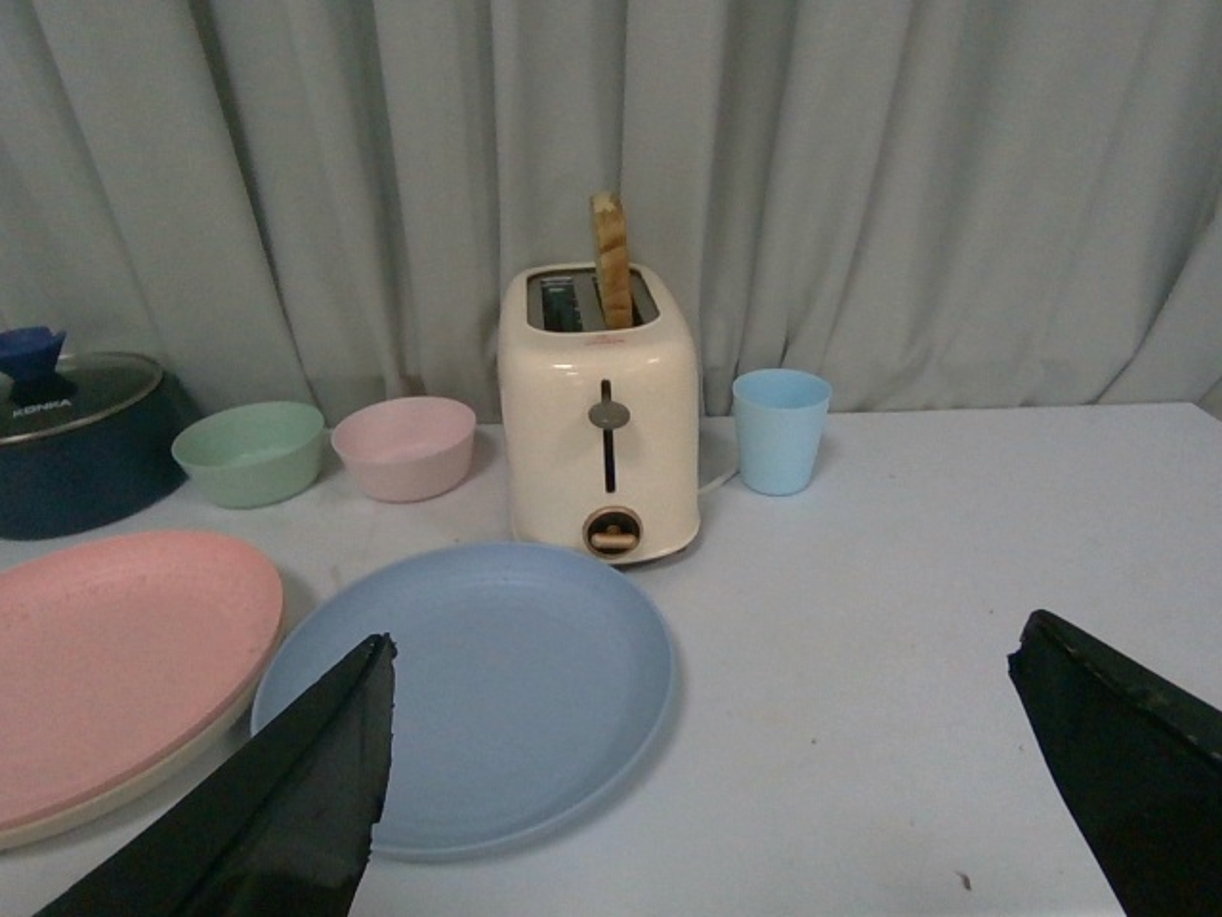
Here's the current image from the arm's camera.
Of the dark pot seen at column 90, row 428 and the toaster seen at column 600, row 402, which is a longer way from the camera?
Farther: the dark pot

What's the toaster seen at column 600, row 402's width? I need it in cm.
The toaster seen at column 600, row 402: about 12.7 cm.

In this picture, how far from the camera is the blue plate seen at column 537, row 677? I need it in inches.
Maybe 17.5 in.

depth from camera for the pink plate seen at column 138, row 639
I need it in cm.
The depth is 47.9 cm.

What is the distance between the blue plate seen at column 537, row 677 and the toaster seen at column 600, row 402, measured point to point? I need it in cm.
It's about 16.8 cm.

